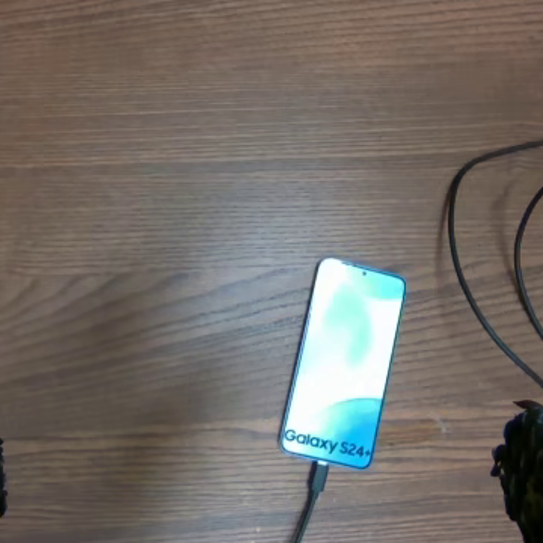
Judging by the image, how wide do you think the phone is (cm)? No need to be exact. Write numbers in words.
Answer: Seven centimetres.
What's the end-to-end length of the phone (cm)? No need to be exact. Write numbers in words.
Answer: Sixteen centimetres.
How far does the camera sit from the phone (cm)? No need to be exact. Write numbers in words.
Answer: Thirty-nine centimetres.
